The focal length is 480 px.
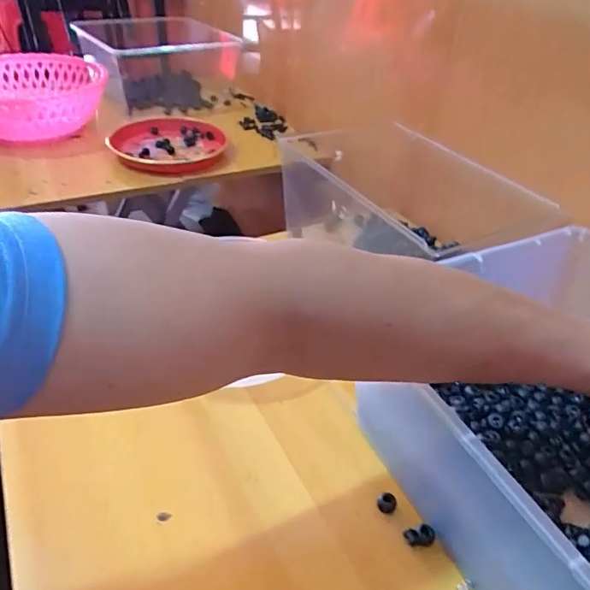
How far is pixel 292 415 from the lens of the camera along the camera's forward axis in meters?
0.474

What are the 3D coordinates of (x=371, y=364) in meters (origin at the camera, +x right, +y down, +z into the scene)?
(0.044, 0.040, 0.278)

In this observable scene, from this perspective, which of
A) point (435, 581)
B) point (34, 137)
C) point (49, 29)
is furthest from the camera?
point (49, 29)

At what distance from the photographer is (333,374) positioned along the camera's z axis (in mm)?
282

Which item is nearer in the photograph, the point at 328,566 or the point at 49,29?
the point at 328,566

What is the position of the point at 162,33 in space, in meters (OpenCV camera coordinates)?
(-0.370, -0.726, 1.346)

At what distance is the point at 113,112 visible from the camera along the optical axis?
1.109 meters

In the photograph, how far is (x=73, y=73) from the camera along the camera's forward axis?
1.047 m

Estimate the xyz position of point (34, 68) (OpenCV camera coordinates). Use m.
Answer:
(-0.552, -0.479, 1.026)

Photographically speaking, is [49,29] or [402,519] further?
[49,29]

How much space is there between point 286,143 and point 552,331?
0.776 metres

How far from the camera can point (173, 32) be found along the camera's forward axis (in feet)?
4.268

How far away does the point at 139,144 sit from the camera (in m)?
0.956

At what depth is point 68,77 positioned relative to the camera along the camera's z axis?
3.454 feet

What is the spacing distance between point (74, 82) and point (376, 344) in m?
1.080

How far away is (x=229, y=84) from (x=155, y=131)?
440 mm

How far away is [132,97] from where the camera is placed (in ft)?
3.935

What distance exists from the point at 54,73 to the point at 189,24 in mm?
362

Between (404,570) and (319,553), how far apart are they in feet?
0.354

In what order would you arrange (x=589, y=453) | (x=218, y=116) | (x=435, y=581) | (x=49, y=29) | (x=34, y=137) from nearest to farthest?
(x=435, y=581) → (x=589, y=453) → (x=34, y=137) → (x=218, y=116) → (x=49, y=29)

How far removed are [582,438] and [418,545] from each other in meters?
0.186

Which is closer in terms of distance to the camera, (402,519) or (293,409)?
(402,519)

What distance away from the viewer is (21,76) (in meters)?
1.041
